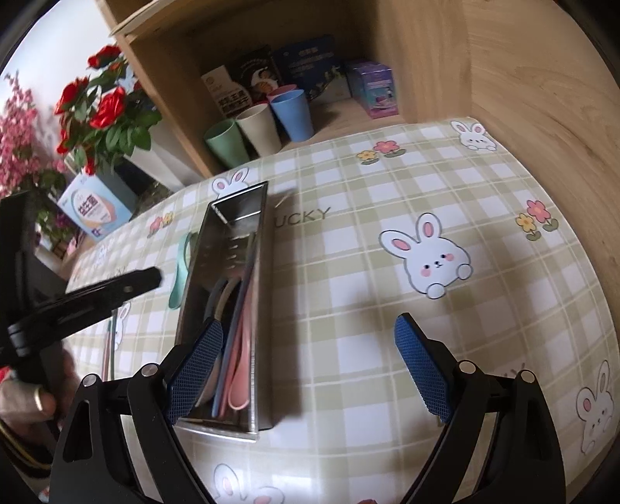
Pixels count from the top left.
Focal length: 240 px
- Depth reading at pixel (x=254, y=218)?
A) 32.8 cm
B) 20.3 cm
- A)
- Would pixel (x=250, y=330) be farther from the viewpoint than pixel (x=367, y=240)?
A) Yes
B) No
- B)
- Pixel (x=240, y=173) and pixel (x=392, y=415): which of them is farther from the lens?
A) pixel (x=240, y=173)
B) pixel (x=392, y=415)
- A)
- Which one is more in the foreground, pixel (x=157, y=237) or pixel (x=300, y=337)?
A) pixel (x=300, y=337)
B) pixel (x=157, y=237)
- A)
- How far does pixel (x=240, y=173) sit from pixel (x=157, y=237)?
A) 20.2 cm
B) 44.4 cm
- A)
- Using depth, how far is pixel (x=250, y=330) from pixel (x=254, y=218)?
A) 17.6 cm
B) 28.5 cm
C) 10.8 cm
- A)
